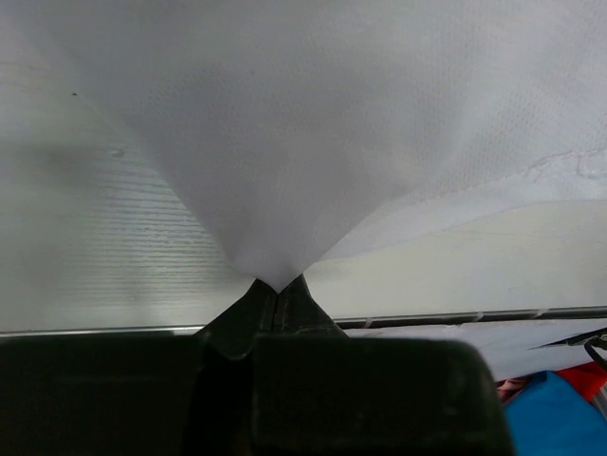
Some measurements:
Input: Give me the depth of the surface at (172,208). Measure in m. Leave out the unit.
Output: 0.110
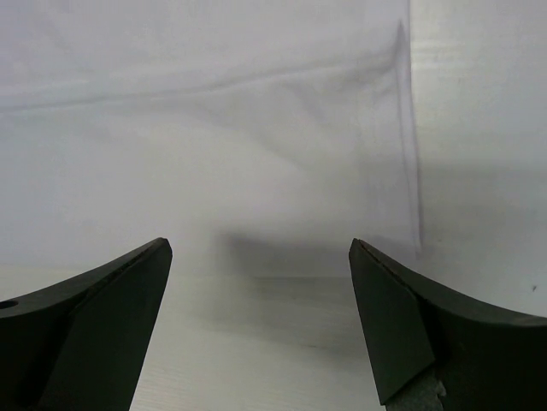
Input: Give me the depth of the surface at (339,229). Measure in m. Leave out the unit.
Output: 0.179
